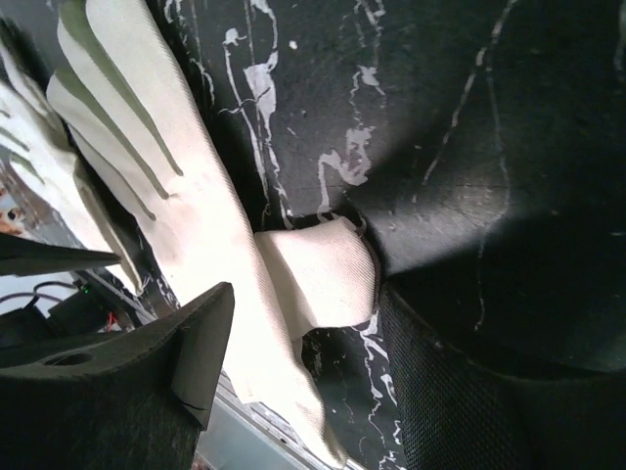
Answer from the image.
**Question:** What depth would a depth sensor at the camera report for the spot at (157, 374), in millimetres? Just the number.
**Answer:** 76

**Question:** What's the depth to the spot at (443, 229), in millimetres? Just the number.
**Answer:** 119

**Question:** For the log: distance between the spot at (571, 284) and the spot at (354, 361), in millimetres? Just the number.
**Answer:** 118

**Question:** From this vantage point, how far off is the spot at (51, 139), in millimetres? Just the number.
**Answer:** 275

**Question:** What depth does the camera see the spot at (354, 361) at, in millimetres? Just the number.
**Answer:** 196

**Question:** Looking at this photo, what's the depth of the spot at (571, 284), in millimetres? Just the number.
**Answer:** 102

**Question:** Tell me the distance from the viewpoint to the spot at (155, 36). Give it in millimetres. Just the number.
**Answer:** 144

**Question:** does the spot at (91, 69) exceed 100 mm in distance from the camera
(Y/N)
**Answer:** Y

